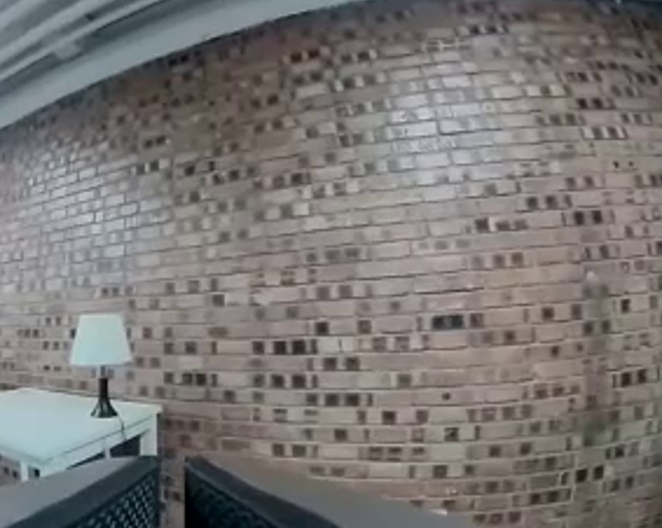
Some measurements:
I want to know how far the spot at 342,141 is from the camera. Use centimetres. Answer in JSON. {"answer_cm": 135.8}
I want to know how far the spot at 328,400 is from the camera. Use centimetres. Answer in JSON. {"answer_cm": 120.7}
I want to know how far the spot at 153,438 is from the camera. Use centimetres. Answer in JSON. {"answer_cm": 111.5}
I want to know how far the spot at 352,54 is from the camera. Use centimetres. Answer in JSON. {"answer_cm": 142.1}
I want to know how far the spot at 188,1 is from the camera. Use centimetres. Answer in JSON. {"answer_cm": 149.8}
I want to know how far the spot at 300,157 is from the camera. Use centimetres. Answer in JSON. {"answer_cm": 135.3}
